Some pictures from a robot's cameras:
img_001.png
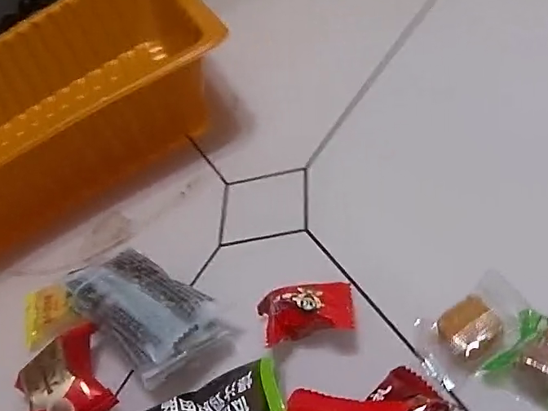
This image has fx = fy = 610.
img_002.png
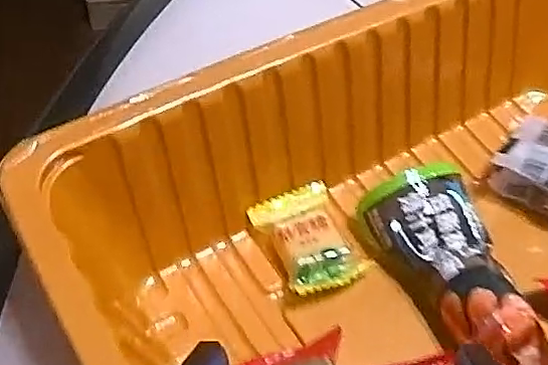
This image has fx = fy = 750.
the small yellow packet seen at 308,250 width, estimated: 1.1 inches.
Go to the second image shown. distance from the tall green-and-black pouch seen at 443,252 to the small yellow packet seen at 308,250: 2.0 inches.
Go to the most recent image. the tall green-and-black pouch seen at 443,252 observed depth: 10.7 inches.
